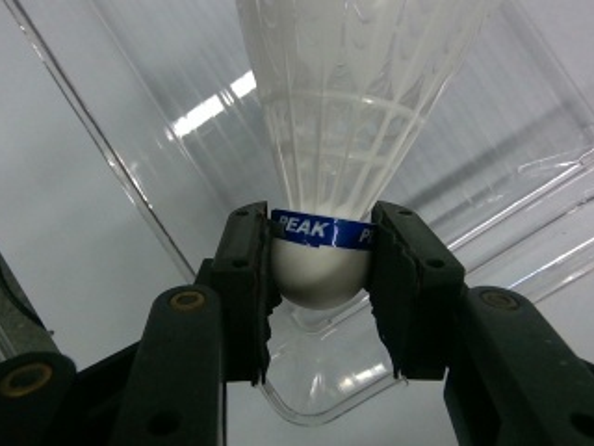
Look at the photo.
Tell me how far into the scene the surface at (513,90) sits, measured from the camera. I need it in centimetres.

17.2 cm

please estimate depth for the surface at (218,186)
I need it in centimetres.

18.1 cm

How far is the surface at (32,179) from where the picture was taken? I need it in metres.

0.186 m

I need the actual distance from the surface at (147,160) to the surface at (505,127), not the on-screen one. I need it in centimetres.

15.8 cm

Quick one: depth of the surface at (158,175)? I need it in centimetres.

18.2 cm

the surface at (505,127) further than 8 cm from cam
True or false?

True

